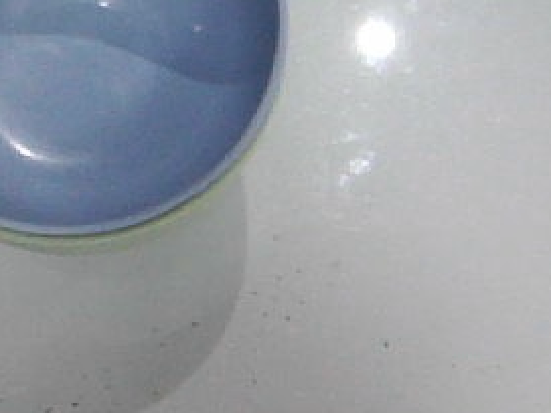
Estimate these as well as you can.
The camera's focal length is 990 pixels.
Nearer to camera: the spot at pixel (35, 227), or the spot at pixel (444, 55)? The spot at pixel (35, 227)
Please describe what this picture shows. The picture shows part of a round, blue-lined bowl with a pale greenish outer edge, resting on a glossy, light-coloured surface marked with small dark specks and bright reflections.
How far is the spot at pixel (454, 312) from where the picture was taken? Approx. 0.348 m
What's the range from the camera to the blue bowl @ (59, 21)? Approx. 0.357 m
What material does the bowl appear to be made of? The bowl appears to be made of a smooth, glossy material, possibly plastic or glazed ceramic.
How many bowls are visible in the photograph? There is one bowl visible.
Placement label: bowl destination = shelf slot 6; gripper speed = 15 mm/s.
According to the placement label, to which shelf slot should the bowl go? The bowl should go to shelf slot 6.
